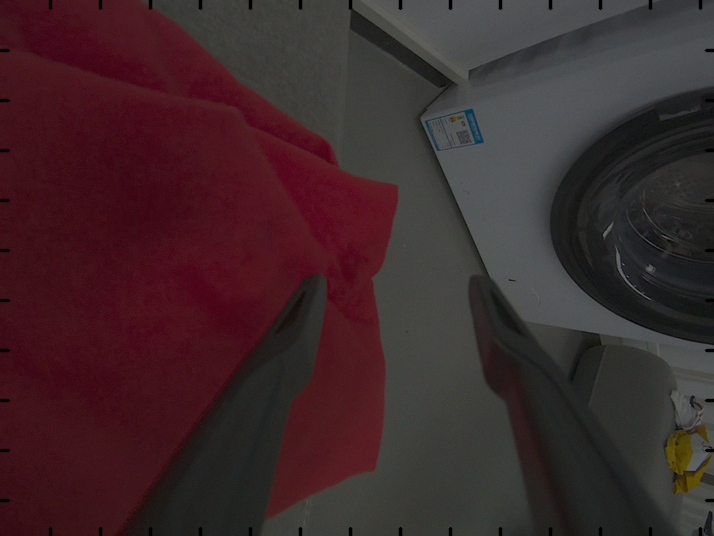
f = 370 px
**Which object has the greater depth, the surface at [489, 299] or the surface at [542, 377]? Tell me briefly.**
The surface at [489, 299] is the more distant one.

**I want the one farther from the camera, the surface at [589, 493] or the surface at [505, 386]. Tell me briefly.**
Probably the surface at [505, 386].

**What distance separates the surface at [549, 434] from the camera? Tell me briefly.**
I'd say 6.0 cm.

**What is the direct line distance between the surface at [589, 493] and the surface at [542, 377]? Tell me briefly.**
Approximately 2.2 cm.

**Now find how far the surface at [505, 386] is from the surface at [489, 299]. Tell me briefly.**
Around 2.2 cm.

